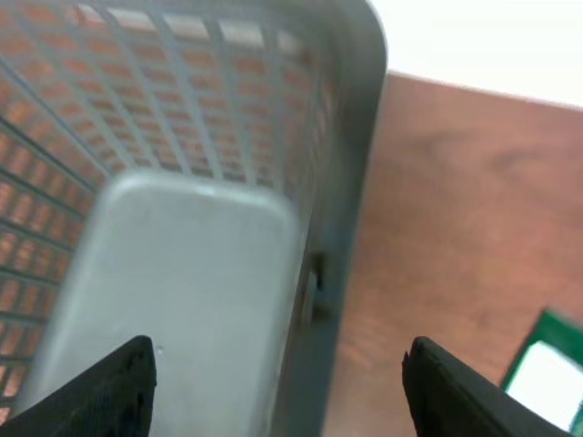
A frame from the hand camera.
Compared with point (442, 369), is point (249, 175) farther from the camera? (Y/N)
Y
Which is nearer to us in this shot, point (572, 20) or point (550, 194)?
point (572, 20)
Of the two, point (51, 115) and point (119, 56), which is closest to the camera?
point (119, 56)
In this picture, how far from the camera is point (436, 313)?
approximately 41.1 cm
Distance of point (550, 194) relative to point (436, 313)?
approximately 19.2 cm
